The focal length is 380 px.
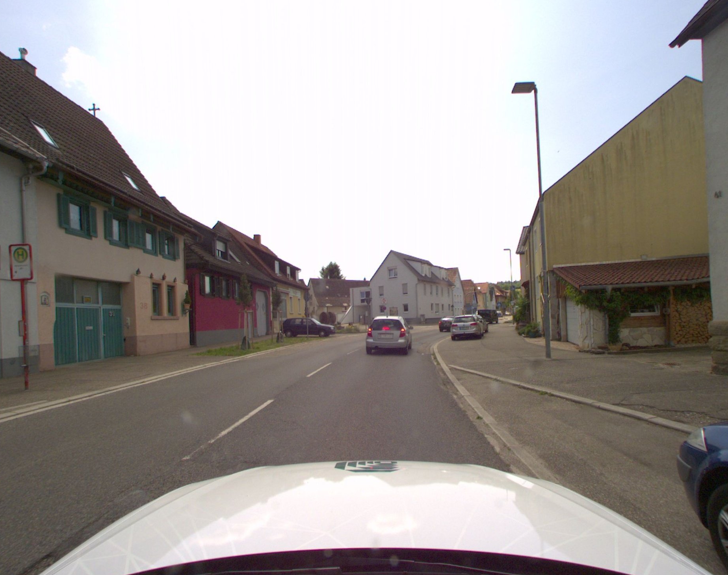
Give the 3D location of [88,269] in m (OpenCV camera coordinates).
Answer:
(-9.52, -0.57, 13.21)

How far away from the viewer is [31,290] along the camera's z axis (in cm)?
1083

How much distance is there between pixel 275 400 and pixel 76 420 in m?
3.04

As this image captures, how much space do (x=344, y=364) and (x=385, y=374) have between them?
2420 millimetres

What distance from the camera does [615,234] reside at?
17185 millimetres

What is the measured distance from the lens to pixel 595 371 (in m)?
8.38

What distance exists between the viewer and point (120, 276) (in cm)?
1484

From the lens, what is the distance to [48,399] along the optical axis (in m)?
7.10

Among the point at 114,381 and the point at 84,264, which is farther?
the point at 84,264

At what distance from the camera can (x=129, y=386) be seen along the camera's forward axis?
875 centimetres

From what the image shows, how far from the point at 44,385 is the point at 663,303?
686 inches

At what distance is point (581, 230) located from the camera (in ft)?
57.9

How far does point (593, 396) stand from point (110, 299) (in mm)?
16277

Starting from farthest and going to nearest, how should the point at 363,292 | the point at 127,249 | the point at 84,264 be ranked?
the point at 363,292 > the point at 127,249 > the point at 84,264

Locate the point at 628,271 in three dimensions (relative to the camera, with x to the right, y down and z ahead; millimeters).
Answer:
(9778, -560, 14289)

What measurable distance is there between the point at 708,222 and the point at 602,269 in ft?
25.7

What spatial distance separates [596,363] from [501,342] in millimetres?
8140

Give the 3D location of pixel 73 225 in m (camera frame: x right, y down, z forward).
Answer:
(-9.80, -2.01, 12.96)

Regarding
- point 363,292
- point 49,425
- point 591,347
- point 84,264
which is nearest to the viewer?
point 49,425

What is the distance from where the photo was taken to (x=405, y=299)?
57556 millimetres

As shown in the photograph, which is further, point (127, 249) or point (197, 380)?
point (127, 249)

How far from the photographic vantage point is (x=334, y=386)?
8.42 metres

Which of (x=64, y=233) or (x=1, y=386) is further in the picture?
(x=64, y=233)
